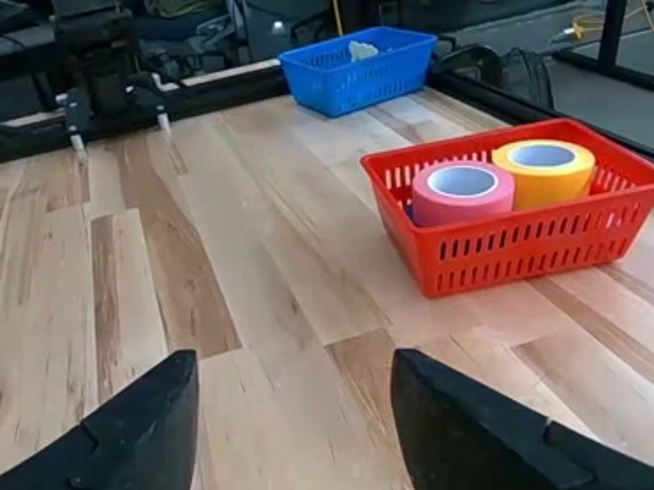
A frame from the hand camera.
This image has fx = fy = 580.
- you're the gripper. is the pink roll @ (462, 185) less than 600mm from your fingertips?
[1] No
[2] Yes
- [2] Yes
- you're the gripper. is the red basket @ (520, 245) less than 130mm from your fingertips?
[1] Yes
[2] No
- [2] No
- you're the gripper. is the yellow roll @ (542, 166) less than 200mm from your fingertips?
[1] No
[2] Yes
- [1] No
